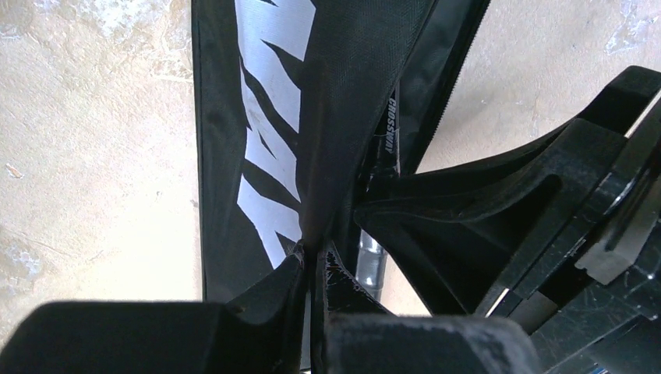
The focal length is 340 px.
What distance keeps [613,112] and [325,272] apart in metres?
0.098

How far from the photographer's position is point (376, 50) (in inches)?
4.43

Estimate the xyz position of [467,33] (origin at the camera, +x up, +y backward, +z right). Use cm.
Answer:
(9.2, -19.6, 7.8)

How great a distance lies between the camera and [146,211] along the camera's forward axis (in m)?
0.203

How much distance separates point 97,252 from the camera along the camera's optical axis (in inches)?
8.19

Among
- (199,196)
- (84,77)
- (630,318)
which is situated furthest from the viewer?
(199,196)

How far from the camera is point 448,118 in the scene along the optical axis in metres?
0.217

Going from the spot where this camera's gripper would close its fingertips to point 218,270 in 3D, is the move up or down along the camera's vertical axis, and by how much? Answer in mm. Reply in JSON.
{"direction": "down", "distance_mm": 30}

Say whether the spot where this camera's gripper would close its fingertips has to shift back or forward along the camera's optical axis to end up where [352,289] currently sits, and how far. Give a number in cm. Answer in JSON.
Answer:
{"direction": "back", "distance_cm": 5.8}

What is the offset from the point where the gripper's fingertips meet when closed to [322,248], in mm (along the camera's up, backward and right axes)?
(2, 18, 3)

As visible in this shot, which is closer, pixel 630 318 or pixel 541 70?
pixel 630 318

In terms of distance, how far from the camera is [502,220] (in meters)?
0.101

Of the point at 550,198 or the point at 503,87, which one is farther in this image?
the point at 503,87

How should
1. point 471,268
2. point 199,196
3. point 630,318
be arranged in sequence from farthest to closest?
point 199,196
point 471,268
point 630,318

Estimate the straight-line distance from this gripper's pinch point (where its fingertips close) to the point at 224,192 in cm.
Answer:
8.4

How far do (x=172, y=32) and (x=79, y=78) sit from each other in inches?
2.08

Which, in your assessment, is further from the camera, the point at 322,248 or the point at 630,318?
the point at 322,248

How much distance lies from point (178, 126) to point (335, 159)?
0.108 m

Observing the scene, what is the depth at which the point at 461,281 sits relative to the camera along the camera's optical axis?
0.131 metres

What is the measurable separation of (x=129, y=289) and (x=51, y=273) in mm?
45

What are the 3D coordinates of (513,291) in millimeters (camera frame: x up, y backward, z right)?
(-30, -99, 53)

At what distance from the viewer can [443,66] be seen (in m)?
0.202

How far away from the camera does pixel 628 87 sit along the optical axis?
94 mm

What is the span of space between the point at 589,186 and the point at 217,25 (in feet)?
0.549

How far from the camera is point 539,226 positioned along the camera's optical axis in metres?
0.082

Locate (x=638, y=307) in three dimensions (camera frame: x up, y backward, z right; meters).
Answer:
(-0.023, -0.065, 0.060)

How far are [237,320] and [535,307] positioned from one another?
93 millimetres
